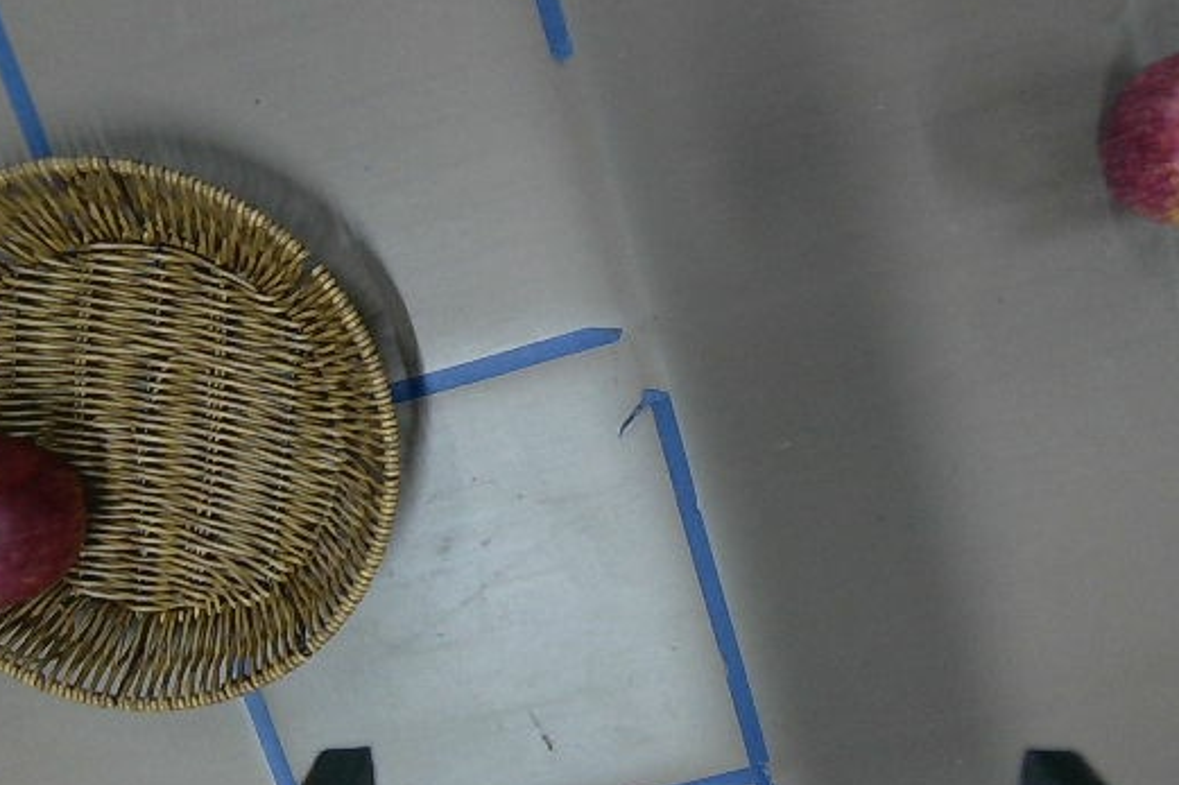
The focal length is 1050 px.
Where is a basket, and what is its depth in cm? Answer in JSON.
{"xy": [112, 311], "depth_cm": 46.2}
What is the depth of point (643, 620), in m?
0.50
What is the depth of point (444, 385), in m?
0.48
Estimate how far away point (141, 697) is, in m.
0.48
